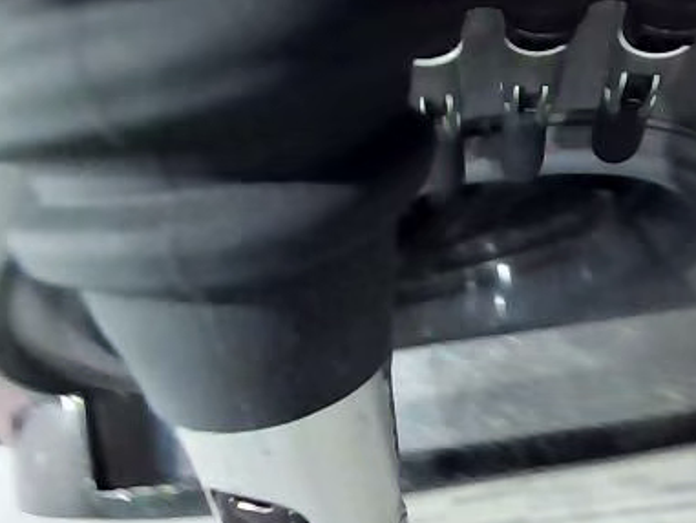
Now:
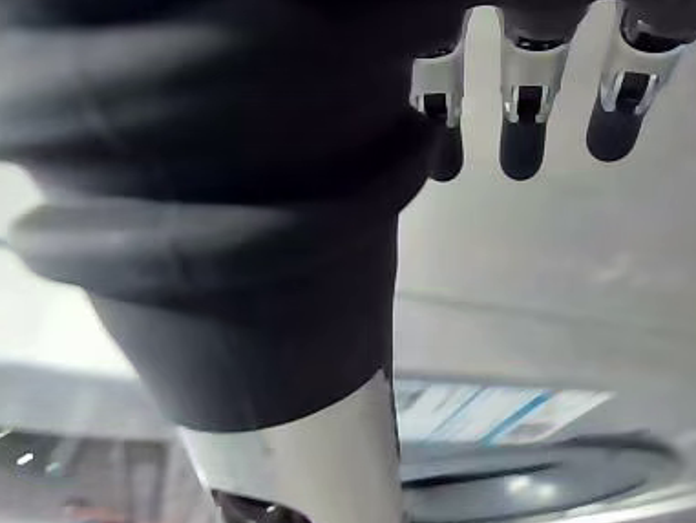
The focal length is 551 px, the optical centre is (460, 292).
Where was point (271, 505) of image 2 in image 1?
on the gripper
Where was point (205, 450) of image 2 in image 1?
on the gripper
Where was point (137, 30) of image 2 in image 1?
on the gripper
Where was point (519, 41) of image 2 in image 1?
on the gripper
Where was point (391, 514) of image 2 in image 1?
on the gripper
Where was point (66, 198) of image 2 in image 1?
on the gripper
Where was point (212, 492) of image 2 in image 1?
on the gripper
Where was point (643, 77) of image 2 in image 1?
on the gripper
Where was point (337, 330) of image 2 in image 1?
on the gripper
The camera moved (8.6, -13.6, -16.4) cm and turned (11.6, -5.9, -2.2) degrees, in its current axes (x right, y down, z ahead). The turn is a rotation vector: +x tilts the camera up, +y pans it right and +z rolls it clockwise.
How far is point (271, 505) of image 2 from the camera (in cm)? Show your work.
Same point in image 1: it moves with the camera, so can't triangulate
Estimated depth: about 6.6 cm
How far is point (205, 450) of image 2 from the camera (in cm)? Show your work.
Same point in image 1: it moves with the camera, so can't triangulate
Estimated depth: about 6.1 cm
